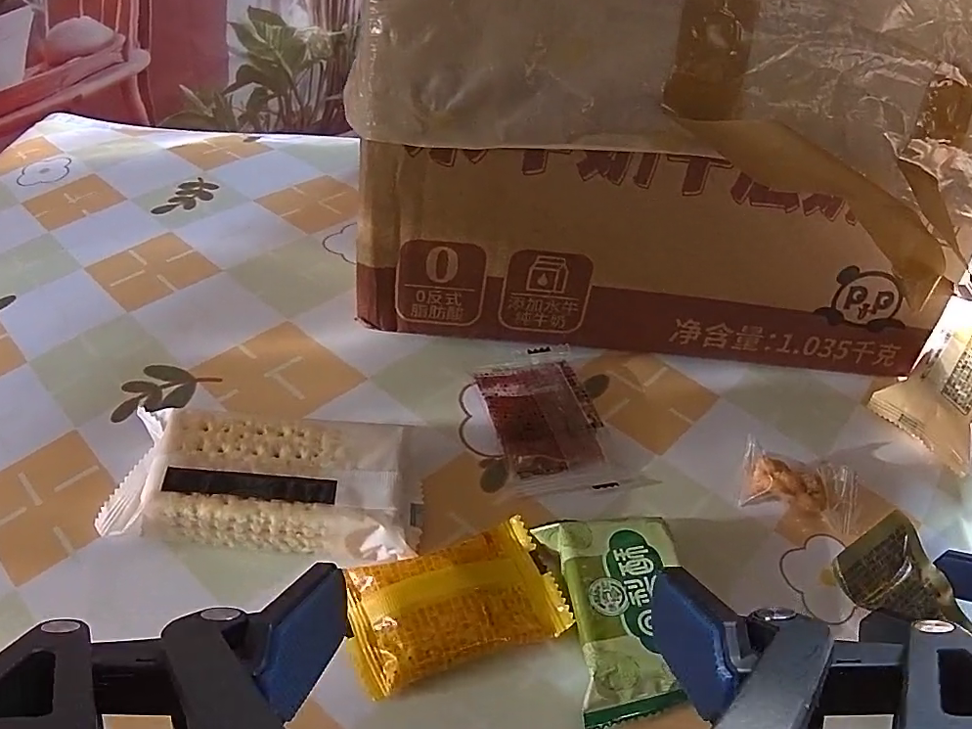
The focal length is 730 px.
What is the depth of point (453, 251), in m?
0.290
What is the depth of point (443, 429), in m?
0.287
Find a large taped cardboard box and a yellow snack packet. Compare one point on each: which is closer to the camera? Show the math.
Large taped cardboard box: at (610, 250), depth ≈ 29.2 cm
Yellow snack packet: at (420, 616), depth ≈ 21.2 cm
Comparison: 21.2 < 29.2
Answer: yellow snack packet
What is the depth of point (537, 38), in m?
0.228
